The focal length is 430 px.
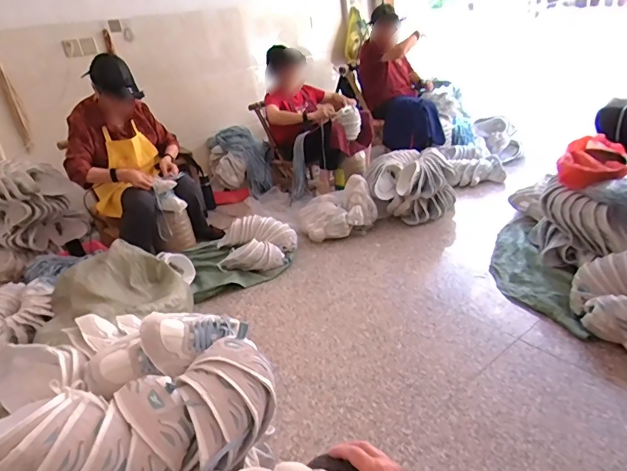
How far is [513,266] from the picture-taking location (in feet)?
5.46

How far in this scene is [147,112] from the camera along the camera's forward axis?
79.67 inches

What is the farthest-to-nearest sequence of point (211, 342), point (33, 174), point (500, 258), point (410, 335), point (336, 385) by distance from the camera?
point (33, 174)
point (500, 258)
point (410, 335)
point (336, 385)
point (211, 342)

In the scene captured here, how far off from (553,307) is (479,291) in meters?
0.24

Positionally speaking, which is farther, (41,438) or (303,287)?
(303,287)

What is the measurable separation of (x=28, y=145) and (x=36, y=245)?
59.5cm

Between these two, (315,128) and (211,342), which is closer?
(211,342)

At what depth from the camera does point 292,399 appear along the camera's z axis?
122.7 centimetres

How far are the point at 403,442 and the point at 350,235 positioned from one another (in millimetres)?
1124

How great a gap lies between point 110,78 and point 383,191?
4.363 ft

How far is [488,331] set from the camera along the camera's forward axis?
1390 millimetres

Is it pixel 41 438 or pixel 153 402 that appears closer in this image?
pixel 41 438

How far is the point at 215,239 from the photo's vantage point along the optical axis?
2.21 metres

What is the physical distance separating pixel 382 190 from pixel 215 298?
3.201ft

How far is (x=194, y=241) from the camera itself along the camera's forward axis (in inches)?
81.08

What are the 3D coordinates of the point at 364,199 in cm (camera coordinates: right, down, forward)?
(24.3, -17.1, 202.8)

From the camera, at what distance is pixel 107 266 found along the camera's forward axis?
55.72 inches

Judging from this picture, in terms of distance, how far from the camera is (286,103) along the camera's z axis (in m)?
2.44

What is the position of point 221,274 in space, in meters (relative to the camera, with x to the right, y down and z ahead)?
(-0.391, 0.167, 1.816)

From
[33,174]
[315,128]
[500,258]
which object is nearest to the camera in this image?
[500,258]

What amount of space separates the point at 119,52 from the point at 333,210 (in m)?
1.57

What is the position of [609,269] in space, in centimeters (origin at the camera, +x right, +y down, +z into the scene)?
(90.1, 10.4, 130.4)

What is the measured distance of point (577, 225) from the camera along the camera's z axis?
4.896 ft
